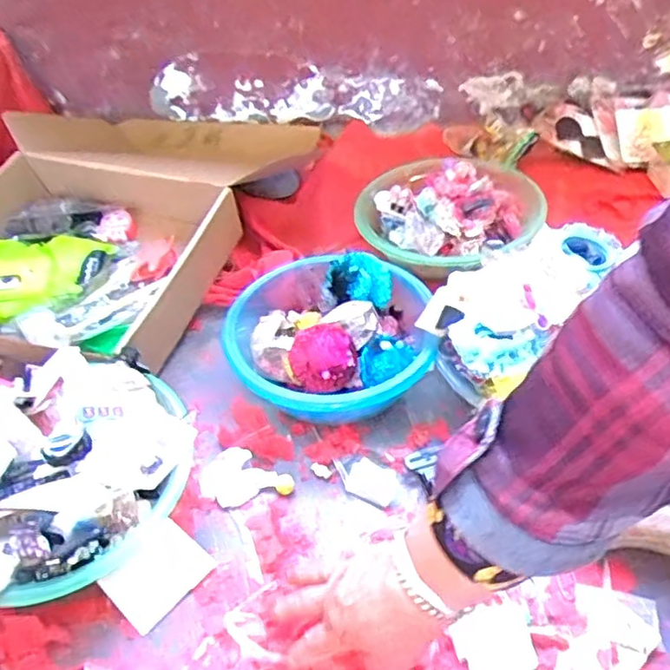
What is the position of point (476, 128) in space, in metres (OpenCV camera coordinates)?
(0.237, -0.346, 1.059)

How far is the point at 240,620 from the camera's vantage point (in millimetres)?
515

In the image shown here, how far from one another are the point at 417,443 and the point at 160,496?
0.26m

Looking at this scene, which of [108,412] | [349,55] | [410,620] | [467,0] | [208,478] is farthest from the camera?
[349,55]

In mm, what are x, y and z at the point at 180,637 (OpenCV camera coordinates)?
(-125, 246, 513)

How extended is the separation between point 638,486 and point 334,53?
0.95 m

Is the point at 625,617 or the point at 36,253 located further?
the point at 36,253

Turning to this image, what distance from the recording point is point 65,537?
500mm

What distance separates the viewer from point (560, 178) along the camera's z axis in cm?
96.9

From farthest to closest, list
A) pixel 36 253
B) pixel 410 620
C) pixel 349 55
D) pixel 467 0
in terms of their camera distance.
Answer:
pixel 349 55 > pixel 467 0 > pixel 36 253 > pixel 410 620

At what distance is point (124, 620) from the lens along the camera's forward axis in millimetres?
526

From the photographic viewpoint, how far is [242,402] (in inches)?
27.82

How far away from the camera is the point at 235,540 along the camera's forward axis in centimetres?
57.4

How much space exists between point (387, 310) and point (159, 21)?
2.239ft

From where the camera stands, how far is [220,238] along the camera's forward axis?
2.731 ft

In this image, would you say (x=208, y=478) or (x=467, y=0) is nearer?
(x=208, y=478)

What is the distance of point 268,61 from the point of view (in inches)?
42.58

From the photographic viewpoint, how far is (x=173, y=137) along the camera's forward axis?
3.789 ft

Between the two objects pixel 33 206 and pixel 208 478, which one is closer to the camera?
pixel 208 478

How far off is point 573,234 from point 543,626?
368 millimetres

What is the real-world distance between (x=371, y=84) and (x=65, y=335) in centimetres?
68.0

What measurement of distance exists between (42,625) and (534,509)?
1.378 feet

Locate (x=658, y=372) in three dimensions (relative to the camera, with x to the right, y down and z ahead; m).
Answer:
(0.139, 0.016, 0.271)
